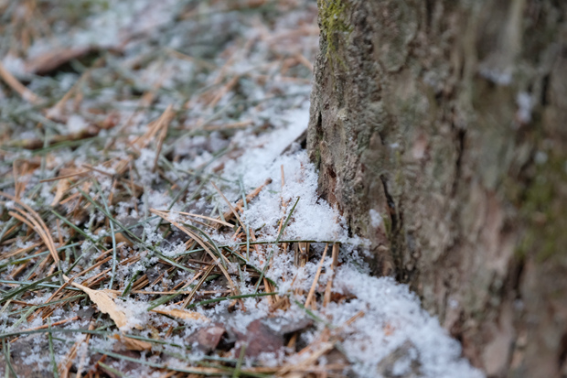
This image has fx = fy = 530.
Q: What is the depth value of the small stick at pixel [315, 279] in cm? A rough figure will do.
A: The depth of the small stick at pixel [315, 279] is 24 centimeters.
